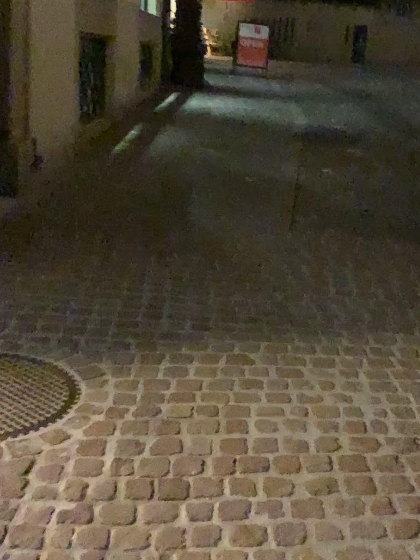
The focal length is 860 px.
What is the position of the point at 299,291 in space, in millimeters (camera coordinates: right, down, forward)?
(423, 57, 4055)

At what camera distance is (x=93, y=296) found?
397 cm

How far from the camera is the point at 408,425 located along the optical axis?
2848 mm

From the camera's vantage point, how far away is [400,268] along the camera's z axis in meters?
4.44

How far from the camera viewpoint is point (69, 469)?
2.60 meters

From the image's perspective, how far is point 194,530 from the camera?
2322 millimetres

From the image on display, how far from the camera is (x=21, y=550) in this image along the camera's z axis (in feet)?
7.38

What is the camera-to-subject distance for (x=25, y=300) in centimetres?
389

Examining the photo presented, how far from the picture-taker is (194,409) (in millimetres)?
2967

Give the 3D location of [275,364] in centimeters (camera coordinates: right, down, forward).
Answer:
(25, 32, 330)

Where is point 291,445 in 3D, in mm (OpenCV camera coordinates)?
(257, 514, 2730)

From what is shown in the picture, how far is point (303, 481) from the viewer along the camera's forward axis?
2.53 metres
